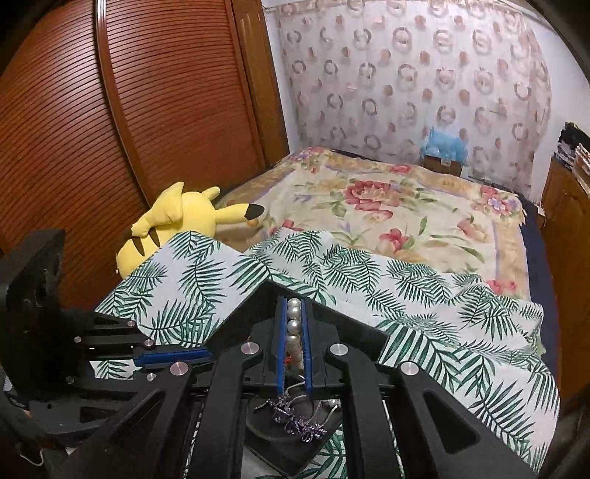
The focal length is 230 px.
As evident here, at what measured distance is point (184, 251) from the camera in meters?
0.37

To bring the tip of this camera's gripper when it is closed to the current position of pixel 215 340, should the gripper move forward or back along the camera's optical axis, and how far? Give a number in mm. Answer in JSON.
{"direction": "forward", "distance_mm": 54}

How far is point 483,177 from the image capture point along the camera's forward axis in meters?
1.26

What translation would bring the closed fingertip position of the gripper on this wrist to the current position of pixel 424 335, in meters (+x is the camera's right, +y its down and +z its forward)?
(0.135, 0.053, 0.066)

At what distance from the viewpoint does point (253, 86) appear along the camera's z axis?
3.353 feet

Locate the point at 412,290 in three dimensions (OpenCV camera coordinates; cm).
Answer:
(30.6, 10.9, 52.6)

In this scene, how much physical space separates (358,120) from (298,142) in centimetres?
72.0

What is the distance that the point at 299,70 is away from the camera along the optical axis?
160.1 cm

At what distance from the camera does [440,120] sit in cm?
126.5

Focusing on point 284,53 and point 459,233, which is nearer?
point 459,233

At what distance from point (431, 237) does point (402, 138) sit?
1.29 meters

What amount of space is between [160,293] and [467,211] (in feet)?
3.52

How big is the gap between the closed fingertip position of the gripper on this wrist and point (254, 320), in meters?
0.10

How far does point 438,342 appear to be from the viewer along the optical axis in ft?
0.60

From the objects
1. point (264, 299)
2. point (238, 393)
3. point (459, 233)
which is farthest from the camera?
point (459, 233)

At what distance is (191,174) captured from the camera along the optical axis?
0.94 meters

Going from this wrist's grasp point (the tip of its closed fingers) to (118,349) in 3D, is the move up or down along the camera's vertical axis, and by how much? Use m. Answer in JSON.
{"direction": "down", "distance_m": 0.038}

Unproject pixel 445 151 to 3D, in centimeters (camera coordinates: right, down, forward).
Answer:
(114.3, -72.8, 131.8)

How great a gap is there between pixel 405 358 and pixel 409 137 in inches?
73.27

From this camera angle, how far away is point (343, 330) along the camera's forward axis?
0.581 feet

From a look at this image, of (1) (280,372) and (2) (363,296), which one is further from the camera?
(2) (363,296)

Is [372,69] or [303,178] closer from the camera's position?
[303,178]

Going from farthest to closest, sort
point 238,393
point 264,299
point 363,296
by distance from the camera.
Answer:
point 363,296
point 264,299
point 238,393

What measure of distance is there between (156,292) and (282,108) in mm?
2217

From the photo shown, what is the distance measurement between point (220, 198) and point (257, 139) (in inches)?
19.86

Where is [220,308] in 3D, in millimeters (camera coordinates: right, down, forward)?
(-93, 76, 270)

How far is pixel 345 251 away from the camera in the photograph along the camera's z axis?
672mm
